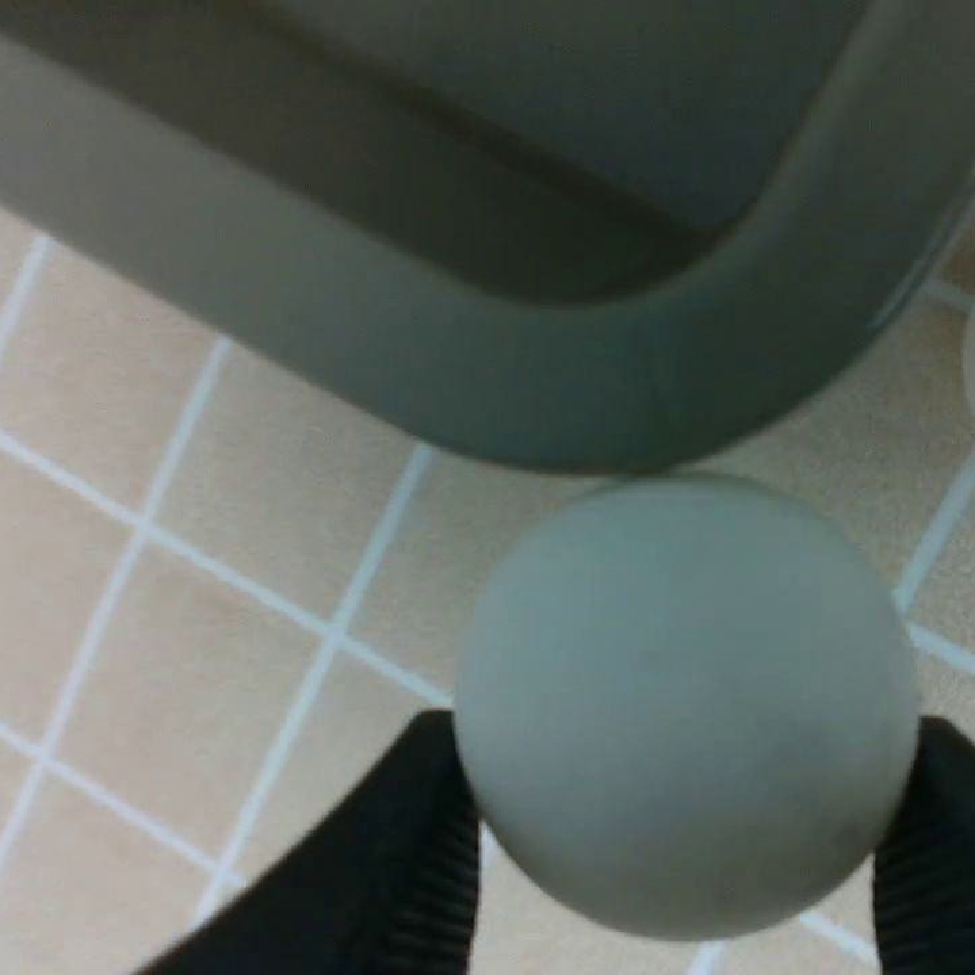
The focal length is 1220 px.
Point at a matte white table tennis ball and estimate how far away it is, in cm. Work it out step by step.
Location: (687, 699)
Endpoints: (455, 708), (917, 708)
Apparent span = 917 − 455 = 462 px
True span ≈ 3.9 cm
Depth = focal length × true span ÷ apparent span = 1220 × 3.9 ÷ 462 = 10.3 cm
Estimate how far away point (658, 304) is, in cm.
9.8
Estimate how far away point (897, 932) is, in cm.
10.6
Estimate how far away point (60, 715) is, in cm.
21.9
